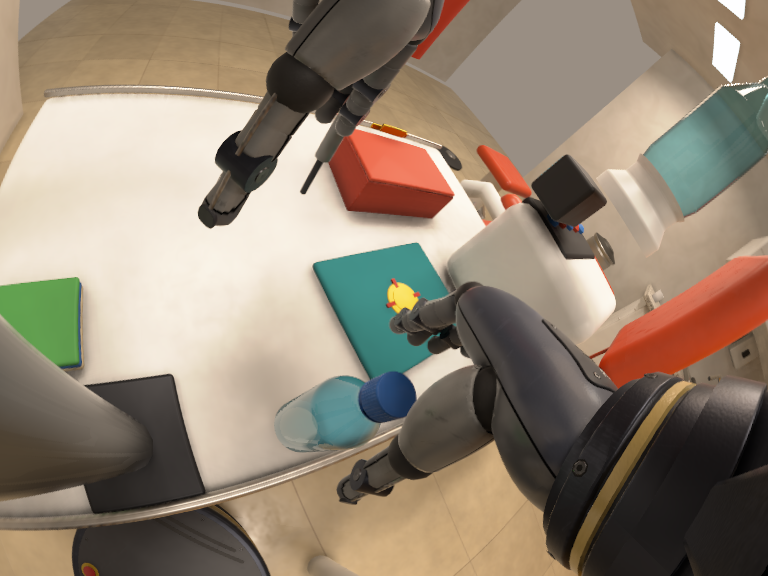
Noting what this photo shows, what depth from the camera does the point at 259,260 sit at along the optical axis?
364 millimetres

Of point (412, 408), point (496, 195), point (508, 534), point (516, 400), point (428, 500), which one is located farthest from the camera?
point (508, 534)

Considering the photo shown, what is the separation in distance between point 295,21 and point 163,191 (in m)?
0.316

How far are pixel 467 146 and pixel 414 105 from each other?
0.844 m

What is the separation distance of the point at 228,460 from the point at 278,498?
82.8 cm

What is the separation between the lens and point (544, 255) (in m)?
0.404

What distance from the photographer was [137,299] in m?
0.254

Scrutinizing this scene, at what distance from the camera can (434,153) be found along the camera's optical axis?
82.4cm

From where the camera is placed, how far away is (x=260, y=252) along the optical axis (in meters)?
0.370

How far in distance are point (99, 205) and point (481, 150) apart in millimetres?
2416

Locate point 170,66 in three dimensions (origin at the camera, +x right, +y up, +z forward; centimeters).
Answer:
(-154.3, 160.1, 146.7)

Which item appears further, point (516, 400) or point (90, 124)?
point (90, 124)

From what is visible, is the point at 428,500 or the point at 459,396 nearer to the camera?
the point at 459,396

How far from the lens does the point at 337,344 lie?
36.9 cm

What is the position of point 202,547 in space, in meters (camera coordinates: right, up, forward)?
(-0.428, -0.612, 0.462)

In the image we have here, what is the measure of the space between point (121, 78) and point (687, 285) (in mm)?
5280

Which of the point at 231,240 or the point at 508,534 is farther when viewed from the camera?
the point at 508,534

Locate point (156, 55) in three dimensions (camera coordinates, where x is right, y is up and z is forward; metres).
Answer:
(-1.729, 1.767, 1.437)

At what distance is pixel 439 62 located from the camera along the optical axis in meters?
4.844

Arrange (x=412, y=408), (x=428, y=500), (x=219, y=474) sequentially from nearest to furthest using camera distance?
(x=412, y=408) → (x=219, y=474) → (x=428, y=500)

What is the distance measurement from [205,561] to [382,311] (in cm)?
74.4

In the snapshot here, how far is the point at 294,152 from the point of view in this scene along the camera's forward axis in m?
0.498

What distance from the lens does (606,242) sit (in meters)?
2.498
